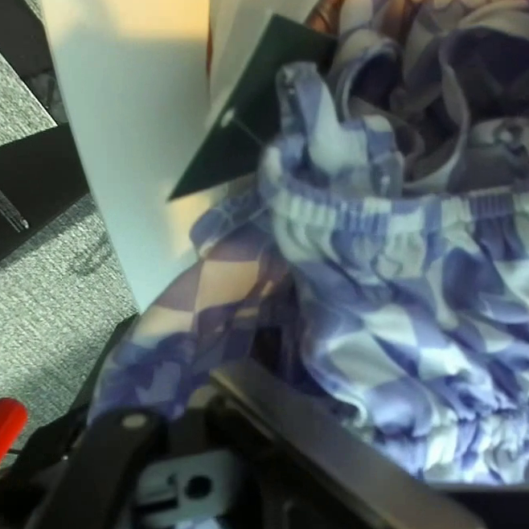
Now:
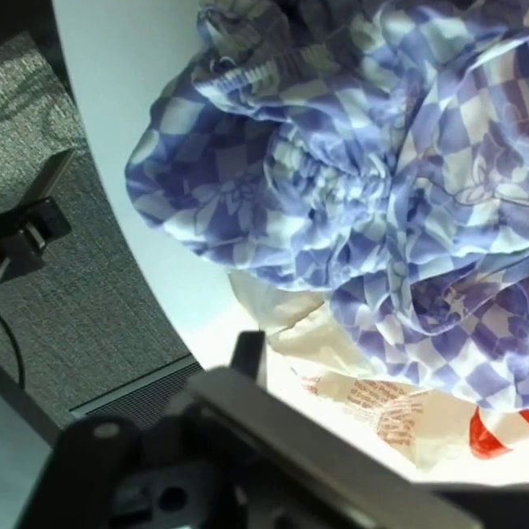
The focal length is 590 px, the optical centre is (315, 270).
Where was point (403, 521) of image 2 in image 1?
on the gripper
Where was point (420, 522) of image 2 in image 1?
on the gripper
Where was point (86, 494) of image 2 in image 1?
on the gripper
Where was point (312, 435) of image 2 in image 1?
on the gripper
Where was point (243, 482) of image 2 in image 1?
on the gripper
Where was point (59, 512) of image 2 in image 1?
on the gripper
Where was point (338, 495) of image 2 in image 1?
on the gripper
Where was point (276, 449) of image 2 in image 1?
on the gripper
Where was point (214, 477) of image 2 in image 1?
on the gripper
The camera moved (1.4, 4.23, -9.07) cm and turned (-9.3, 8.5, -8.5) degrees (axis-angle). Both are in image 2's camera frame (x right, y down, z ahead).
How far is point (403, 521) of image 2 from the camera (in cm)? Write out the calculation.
Match in image 1: it moves with the camera, so can't triangulate
Estimated depth ≈ 7.6 cm
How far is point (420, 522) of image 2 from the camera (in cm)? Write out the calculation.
Match in image 1: it moves with the camera, so can't triangulate
Estimated depth ≈ 7.5 cm
